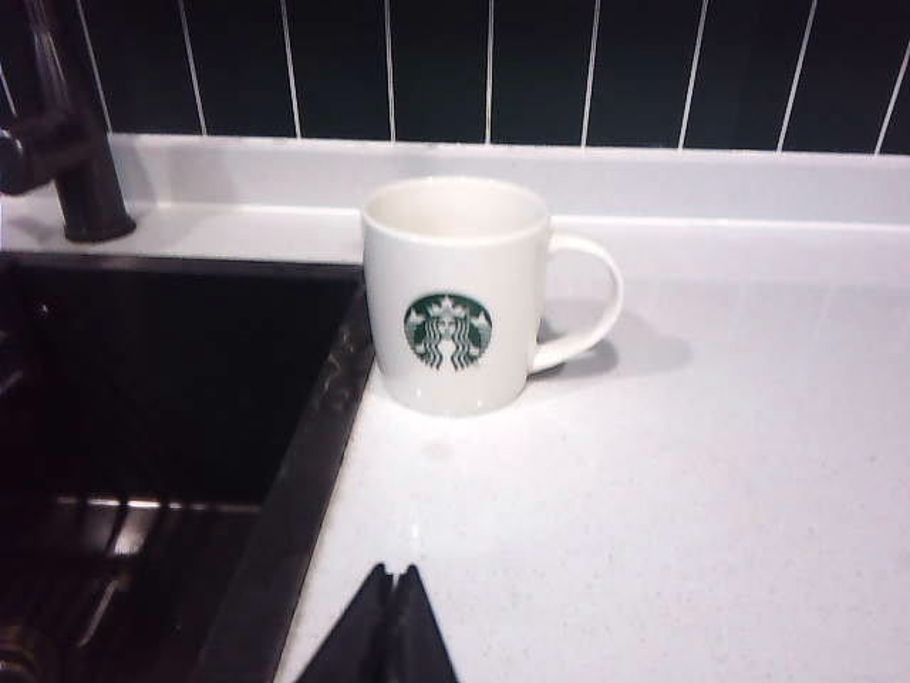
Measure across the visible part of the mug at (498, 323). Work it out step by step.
Physical span ≈ 11.2 cm
Edge pixels: (481, 179), (508, 405)
Span in the image = √((508 − 481)² + (405 − 179)²) = 228 px
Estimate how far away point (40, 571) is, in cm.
47.2
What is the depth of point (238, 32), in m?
0.49
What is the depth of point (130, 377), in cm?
46.9
